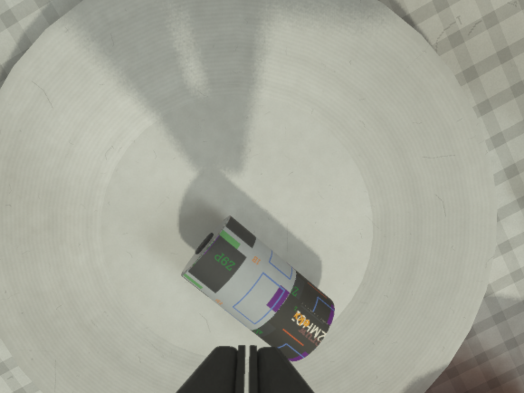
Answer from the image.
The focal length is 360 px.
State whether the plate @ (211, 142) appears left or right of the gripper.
Confirmed: left.
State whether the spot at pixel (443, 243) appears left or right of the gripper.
Confirmed: right.
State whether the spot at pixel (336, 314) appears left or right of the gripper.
Confirmed: right.
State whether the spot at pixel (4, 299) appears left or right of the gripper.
Confirmed: left.
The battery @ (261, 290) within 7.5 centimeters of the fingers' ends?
yes
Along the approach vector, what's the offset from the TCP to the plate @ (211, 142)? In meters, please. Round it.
Something like 0.07 meters.
